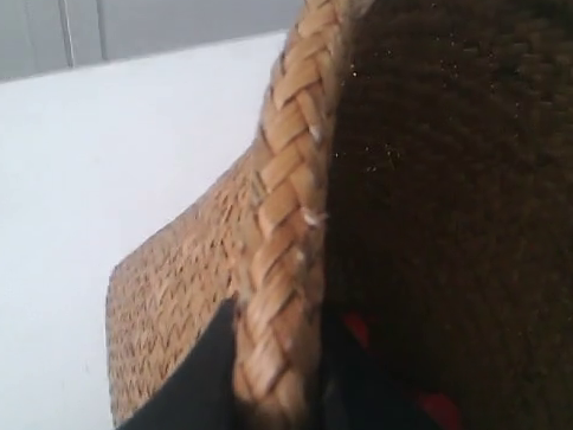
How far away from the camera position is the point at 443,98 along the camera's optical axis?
18.7 centimetres

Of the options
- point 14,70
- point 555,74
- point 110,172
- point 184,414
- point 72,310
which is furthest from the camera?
point 14,70

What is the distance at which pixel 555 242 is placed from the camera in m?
0.196

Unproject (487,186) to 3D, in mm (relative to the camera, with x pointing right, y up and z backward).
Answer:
(68, 10, -200)

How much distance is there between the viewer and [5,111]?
23.90 inches

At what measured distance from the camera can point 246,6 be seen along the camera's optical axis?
1124 mm

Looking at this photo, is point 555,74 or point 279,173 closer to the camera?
point 279,173

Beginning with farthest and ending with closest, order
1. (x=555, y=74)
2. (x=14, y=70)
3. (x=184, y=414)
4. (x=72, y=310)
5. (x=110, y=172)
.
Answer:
(x=14, y=70), (x=110, y=172), (x=72, y=310), (x=555, y=74), (x=184, y=414)

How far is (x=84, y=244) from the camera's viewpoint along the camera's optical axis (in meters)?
0.505

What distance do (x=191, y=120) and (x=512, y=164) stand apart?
0.487m

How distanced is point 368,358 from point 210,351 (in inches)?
0.98

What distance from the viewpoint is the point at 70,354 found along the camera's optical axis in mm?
437

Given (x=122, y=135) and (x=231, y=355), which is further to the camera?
(x=122, y=135)

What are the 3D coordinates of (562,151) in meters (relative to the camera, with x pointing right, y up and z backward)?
(0.086, 0.020, -0.186)

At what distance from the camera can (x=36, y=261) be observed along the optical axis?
1.597 ft

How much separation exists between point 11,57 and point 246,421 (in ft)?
3.234

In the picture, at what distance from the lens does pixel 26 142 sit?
22.81 inches

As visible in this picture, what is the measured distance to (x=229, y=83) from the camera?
69.7 centimetres

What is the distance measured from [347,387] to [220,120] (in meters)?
0.583

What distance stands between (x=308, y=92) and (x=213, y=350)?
4.3cm

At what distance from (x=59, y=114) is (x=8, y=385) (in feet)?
1.011

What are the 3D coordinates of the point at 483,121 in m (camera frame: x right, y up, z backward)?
(0.064, 0.030, -0.190)

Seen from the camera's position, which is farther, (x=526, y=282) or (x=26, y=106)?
(x=26, y=106)
